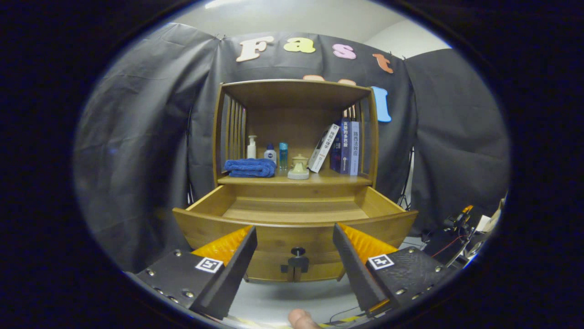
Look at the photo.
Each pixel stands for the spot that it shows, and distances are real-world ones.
The distance separating point (245, 190) and point (210, 108) is roughly 65 centimeters.
The z-distance from the camera to point (203, 208) is 32 centimeters.
From where the picture was taken, point (245, 190) is about 56 centimeters away.
Point (237, 105) lies at a distance from point (208, 191) of about 59 centimeters.
The distance from the camera to point (237, 105) is 60 centimeters.
The depth at point (210, 108) is 74 centimeters.
The camera is separated from point (250, 193) by 57 centimeters.
